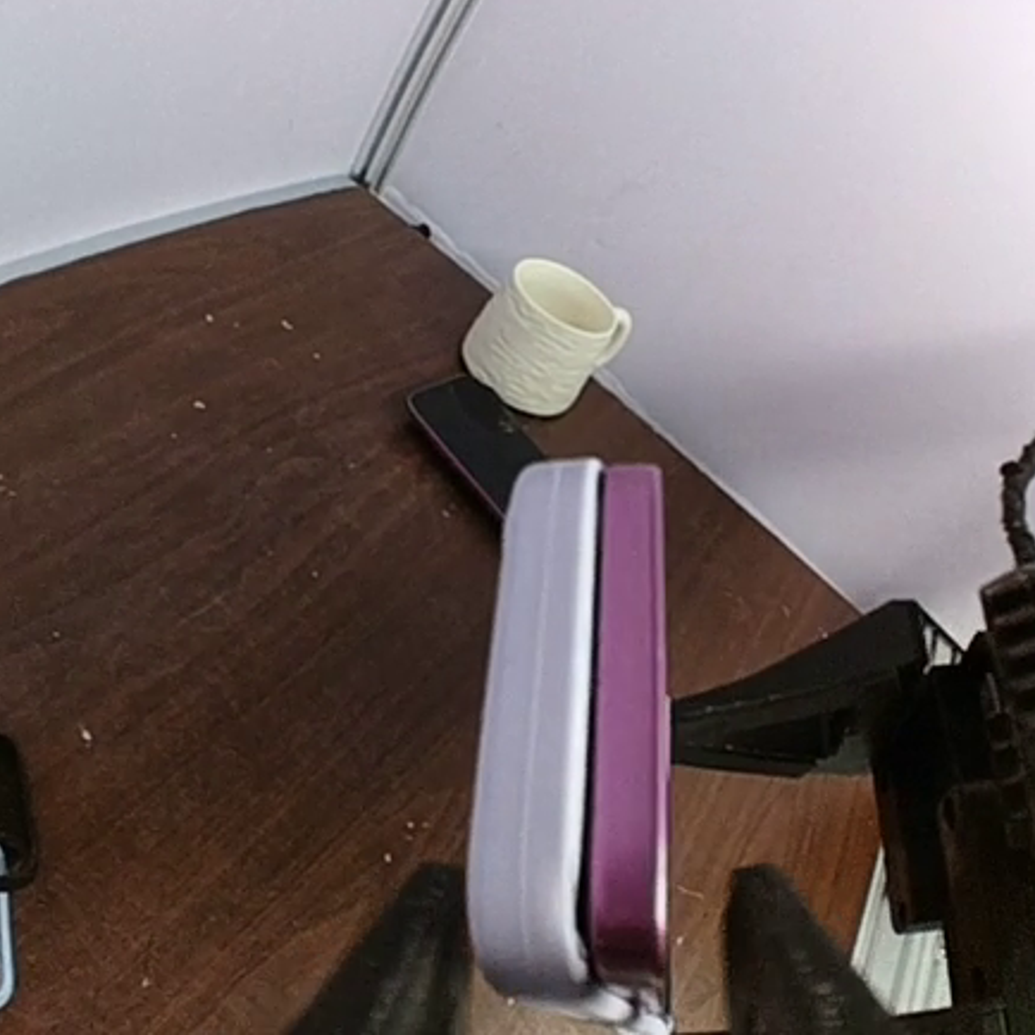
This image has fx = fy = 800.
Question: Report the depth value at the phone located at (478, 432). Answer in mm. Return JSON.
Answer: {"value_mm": 558}

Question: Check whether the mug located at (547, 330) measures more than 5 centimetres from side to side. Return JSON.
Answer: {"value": true}

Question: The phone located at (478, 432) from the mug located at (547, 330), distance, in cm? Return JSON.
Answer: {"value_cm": 9.0}

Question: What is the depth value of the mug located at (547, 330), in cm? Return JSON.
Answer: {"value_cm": 57.1}

